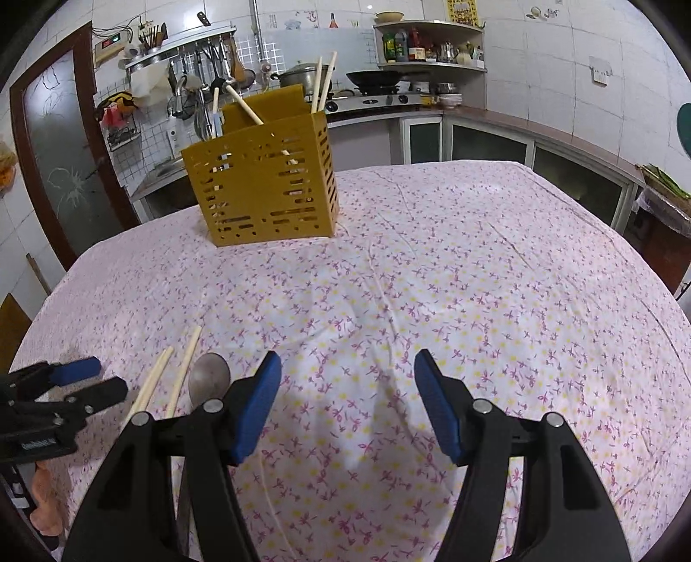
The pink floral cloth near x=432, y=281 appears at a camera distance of 20.7 cm.
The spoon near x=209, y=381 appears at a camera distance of 15.1 cm.
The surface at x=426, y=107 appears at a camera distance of 117.8 cm.
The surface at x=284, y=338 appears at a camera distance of 18.3 cm.
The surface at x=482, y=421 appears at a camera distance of 6.6 cm.
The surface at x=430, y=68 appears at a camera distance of 133.8 cm.
